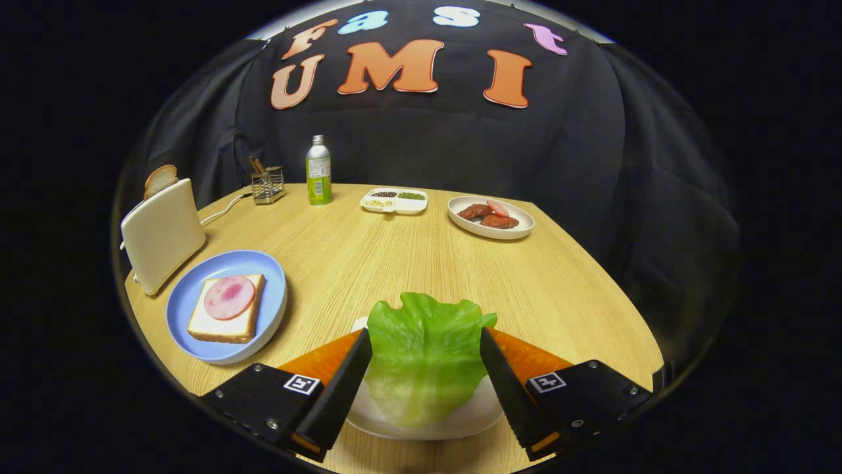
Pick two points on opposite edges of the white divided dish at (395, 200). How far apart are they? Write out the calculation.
Actual size: about 17.0 cm
Opposite edges: (361, 199), (427, 202)
Apparent size = sqrt((427 - 361)^2 + (202 - 199)^2) = 66 px
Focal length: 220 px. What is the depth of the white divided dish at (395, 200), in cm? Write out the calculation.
Depth = focal length * actual size / apparent size = 220 * 17.0 / 66 = 56.7 cm
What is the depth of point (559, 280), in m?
0.287
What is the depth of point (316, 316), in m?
0.208
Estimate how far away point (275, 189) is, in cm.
49.3
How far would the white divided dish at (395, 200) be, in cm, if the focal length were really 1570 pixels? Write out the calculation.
Depth = focal length * actual size / apparent size = 1570 * 17.0 / 66 = 404.4 cm
